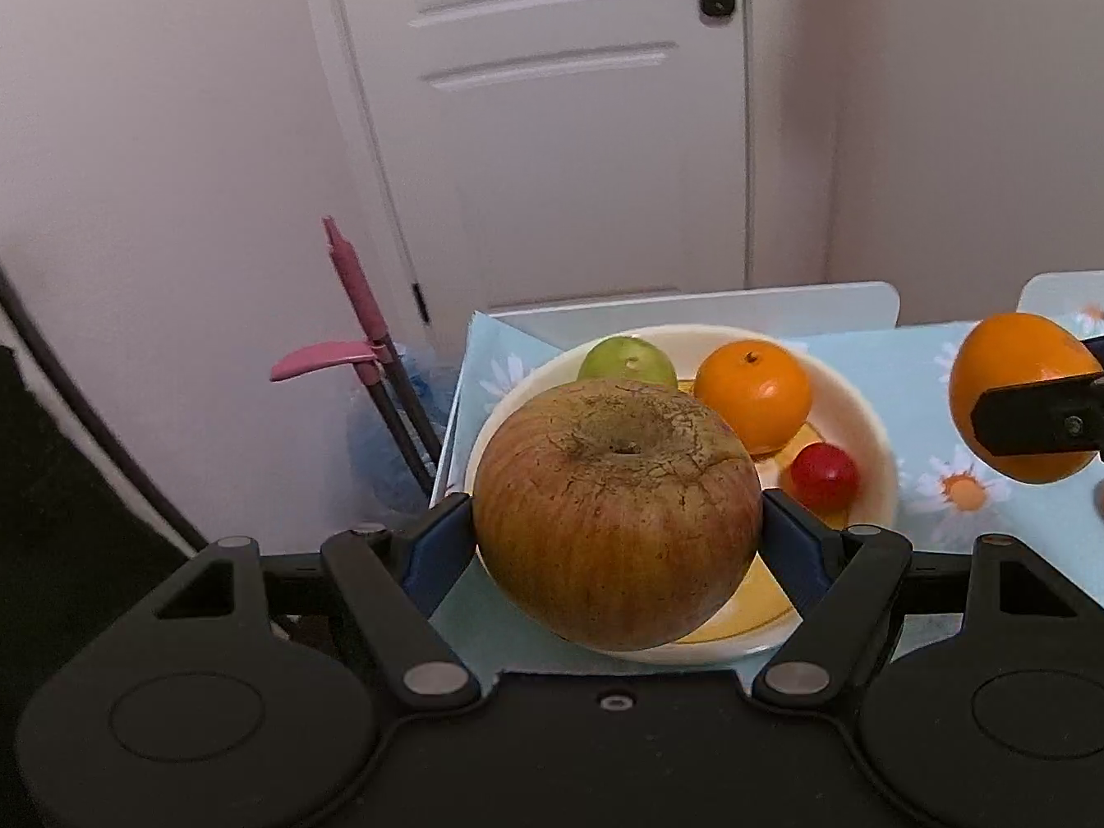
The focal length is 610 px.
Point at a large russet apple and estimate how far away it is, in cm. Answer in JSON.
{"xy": [618, 509], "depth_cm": 11.9}
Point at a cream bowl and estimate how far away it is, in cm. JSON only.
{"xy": [868, 443], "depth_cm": 28.0}
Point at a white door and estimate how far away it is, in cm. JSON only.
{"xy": [544, 41], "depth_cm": 104.4}
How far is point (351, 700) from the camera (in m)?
0.054
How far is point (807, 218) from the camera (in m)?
1.302
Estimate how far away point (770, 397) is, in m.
0.290
